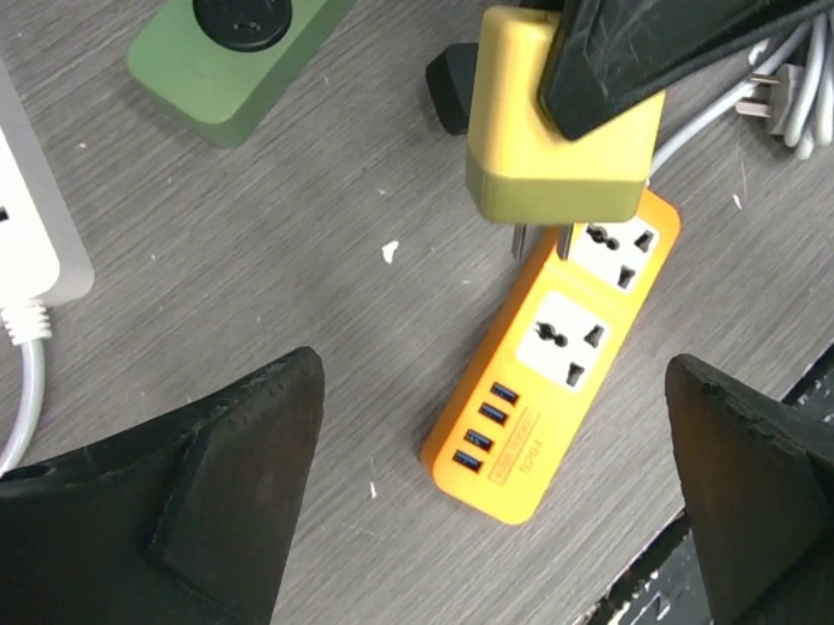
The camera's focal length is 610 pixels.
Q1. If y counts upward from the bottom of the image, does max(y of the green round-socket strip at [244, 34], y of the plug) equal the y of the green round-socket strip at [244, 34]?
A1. Yes.

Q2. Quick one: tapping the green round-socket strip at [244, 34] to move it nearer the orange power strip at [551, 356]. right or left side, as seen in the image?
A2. Left.

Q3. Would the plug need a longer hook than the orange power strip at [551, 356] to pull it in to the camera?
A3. No.

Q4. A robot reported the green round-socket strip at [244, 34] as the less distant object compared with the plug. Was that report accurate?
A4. No.

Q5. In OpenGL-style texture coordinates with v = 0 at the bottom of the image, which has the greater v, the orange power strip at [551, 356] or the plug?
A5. The plug.

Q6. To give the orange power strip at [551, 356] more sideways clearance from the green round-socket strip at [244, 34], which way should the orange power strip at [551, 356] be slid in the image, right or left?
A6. Right.

